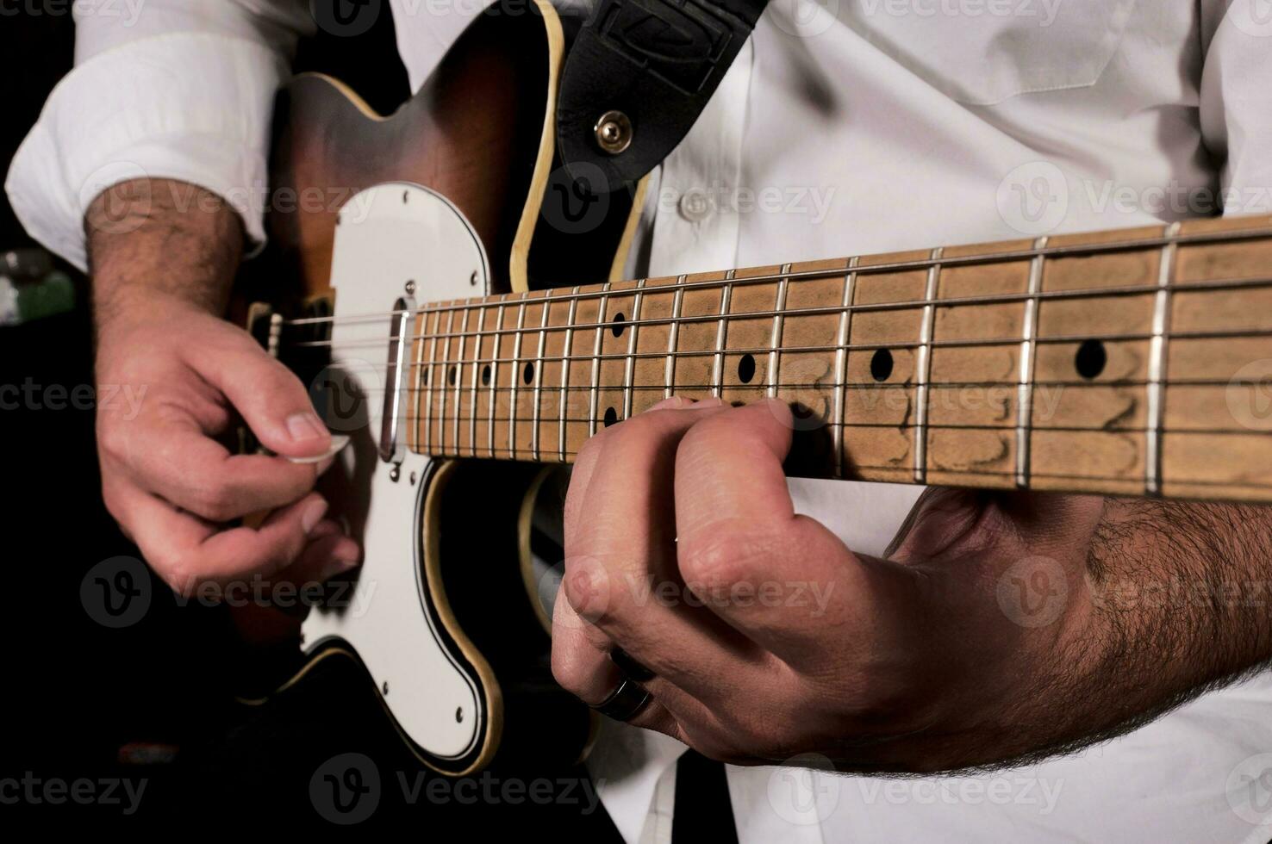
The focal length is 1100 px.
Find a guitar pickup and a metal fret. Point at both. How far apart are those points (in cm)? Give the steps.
Guitar pickup: pixel (395, 381), depth ≈ 39.7 cm
Metal fret: pixel (1159, 365), depth ≈ 20.4 cm
Gap in the image plane ≈ 18.4 cm
Depth gap = 39.7 - 20.4 = 19.3 cm
Distance = sqrt(gap in the image plane^2 + depth gap^2) = sqrt(18.4^2 + 19.3^2) = 26.7 cm
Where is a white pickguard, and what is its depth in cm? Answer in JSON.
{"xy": [374, 499], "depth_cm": 42.6}
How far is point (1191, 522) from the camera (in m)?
0.298
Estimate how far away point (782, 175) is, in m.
0.392
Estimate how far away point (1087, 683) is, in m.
0.278
